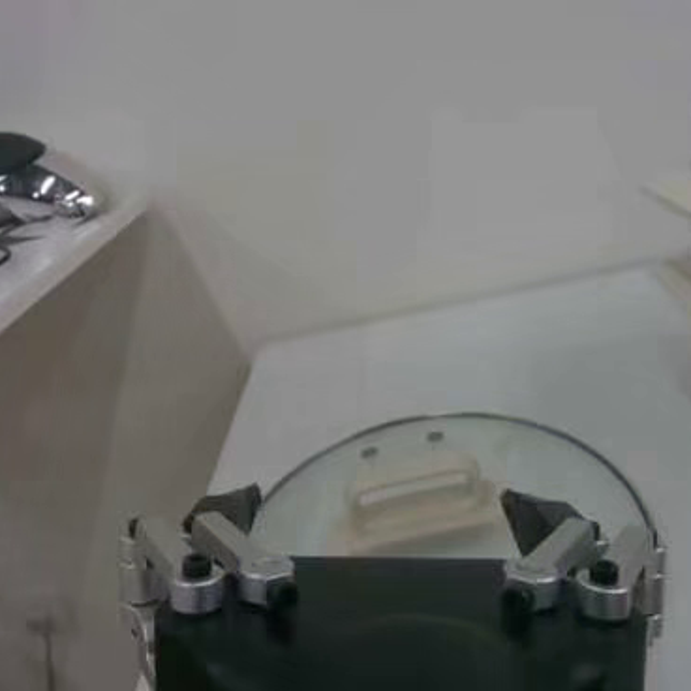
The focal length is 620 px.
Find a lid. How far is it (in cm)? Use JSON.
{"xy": [391, 494], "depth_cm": 39.4}
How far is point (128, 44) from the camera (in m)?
0.603
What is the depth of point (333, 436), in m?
0.542
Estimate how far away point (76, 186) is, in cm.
60.3
